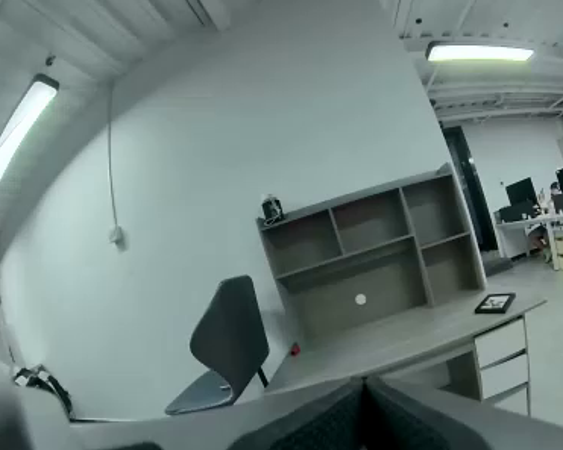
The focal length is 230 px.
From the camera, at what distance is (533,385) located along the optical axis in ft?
1.722

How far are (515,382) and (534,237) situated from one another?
355.0cm

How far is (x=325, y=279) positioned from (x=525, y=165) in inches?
179.88

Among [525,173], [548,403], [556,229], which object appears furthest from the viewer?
[525,173]

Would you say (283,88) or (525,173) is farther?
(525,173)

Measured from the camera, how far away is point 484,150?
2946mm

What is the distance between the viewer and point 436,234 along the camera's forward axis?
2.911ft

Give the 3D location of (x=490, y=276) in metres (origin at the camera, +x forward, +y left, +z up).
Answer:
(2.431, -3.098, -0.683)

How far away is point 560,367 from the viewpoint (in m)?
0.483

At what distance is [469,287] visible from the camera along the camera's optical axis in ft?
2.610

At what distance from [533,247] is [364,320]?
13.599 feet

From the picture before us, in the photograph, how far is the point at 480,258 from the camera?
71.4 cm

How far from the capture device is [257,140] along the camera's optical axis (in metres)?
1.190

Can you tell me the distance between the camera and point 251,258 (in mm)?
1125

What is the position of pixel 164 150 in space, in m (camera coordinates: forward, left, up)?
(1.361, 0.679, 0.429)

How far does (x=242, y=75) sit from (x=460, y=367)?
1.812m

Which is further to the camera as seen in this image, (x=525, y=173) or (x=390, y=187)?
(x=525, y=173)

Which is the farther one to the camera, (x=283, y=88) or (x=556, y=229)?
(x=556, y=229)

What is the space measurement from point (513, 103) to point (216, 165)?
4.798 metres

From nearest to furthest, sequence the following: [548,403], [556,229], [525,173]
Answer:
[548,403], [556,229], [525,173]

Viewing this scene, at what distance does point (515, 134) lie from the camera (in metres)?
2.742

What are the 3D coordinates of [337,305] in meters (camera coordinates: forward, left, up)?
(0.986, -0.243, -0.366)

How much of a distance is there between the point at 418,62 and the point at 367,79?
1.584 meters
